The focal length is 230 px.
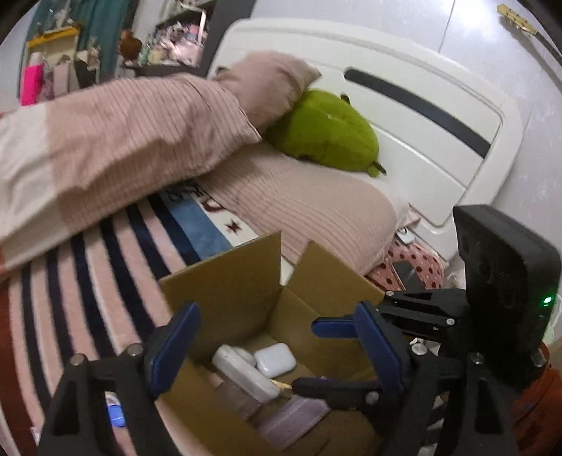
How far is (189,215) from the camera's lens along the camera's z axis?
459 mm

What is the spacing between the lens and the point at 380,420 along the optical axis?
7.6 cm

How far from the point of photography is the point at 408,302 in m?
0.158

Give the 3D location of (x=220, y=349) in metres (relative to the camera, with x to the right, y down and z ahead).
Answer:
(-0.071, 0.141, 0.230)

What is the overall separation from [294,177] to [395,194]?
284 millimetres

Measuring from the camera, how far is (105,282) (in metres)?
0.281

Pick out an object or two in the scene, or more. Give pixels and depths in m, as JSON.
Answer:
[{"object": "white earbud case", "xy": [275, 359], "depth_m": 0.249}, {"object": "cardboard box", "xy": [241, 287], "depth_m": 0.209}, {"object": "bed", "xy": [93, 250], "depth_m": 0.314}]

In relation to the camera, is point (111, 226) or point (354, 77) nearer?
point (111, 226)

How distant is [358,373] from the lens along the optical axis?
0.220 metres

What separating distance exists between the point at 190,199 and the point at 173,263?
19.2cm

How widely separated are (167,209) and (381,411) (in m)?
0.502

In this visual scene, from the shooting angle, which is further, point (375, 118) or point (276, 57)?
point (375, 118)

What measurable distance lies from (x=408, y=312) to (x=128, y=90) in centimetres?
59.7

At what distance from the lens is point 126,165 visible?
331 mm

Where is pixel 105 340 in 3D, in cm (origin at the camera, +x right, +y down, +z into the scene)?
(-24.1, 15.0, 21.3)

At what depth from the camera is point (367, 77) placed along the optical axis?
597mm

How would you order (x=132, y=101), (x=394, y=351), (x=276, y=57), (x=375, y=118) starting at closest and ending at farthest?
(x=394, y=351), (x=132, y=101), (x=276, y=57), (x=375, y=118)

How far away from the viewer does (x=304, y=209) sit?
0.438 meters
